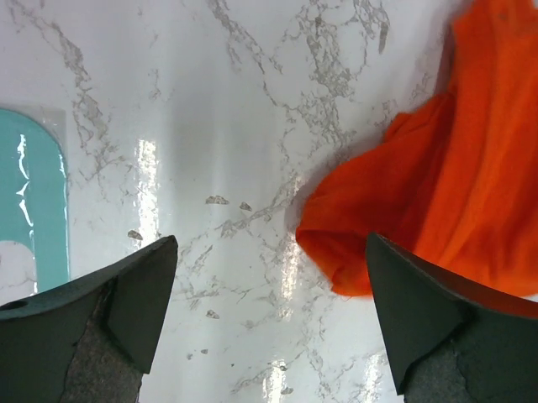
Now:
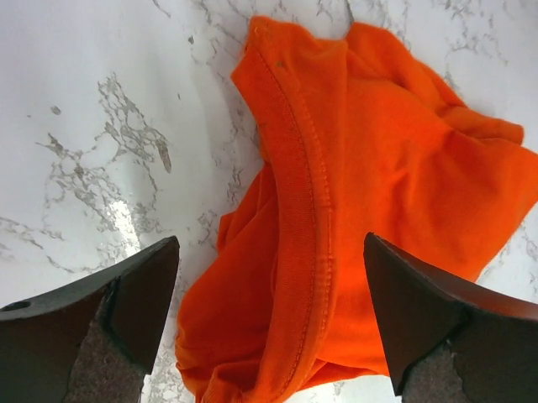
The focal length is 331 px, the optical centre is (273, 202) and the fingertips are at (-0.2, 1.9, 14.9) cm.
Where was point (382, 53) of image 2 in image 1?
out of view
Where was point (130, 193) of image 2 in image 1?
[345, 58]
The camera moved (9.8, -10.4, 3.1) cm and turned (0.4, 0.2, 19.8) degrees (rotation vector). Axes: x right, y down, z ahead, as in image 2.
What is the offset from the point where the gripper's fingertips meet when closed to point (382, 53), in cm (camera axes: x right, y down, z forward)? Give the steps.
Match in image 1: out of view, so can't triangulate
Estimated depth ~ 19.8 cm
Right of the camera ~ 6.6 cm
Down from the camera ~ -9.1 cm
From the fingertips = (right, down, depth) - fingertips = (6.6, -9.1, 19.8) - (-0.2, 1.9, 14.9) = (6.8, -11.0, 4.9) cm
If I closed now, would that point be between the fingertips? no
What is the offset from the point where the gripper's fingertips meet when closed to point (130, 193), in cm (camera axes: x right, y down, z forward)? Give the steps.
Match in image 1: (345, 58)
Lens distortion: small
With the camera's turn undone = (345, 58) rotated by (-0.4, -0.2, -19.8) degrees = (291, 45)
Parallax in x = 291 - 130 = 161 px
Pixels from centre = 291 - 273 = 18 px
Depth = (focal length * move right - pixels from centre * move ahead) / parallax = (331 * 9.8 - 18 * 3.1) / 161 = (3243.8 - 55.8) / 161 = 3188 / 161 = 19.8 cm
Right of the camera = (x - centre x) * depth / focal length = (130 - 273) * 19.8 / 331 = -8.6 cm
Down from the camera = (y - centre y) * depth / focal length = (193 - 202) * 19.8 / 331 = -0.5 cm
From the fingertips = (right, down, depth) - fingertips = (-8.6, -0.5, 19.8) - (-0.2, 1.9, 14.9) = (-8.4, -2.4, 4.9) cm
If I closed now, would that point be between the fingertips? no
